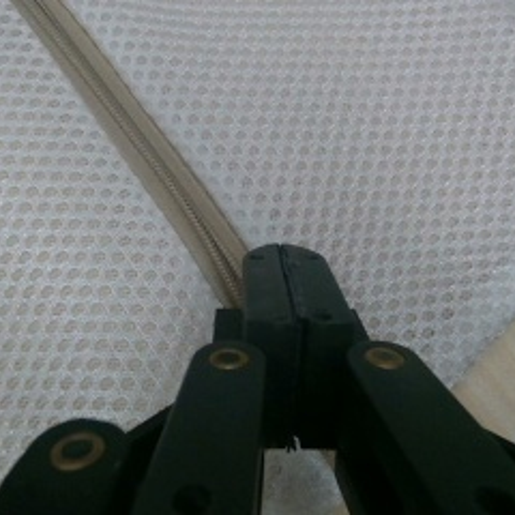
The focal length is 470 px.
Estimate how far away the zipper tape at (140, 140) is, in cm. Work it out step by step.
Actual size ≈ 1.1 cm
Edges: (123, 153), (158, 129)
Apparent size = √((158 − 123)² + (153 − 129)²) = 42 px
Depth = focal length × actual size ÷ apparent size = 470 × 1.1 ÷ 42 = 12.3 cm
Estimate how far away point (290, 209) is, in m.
0.117
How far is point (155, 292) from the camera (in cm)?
10.7
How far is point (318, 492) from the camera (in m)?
0.095
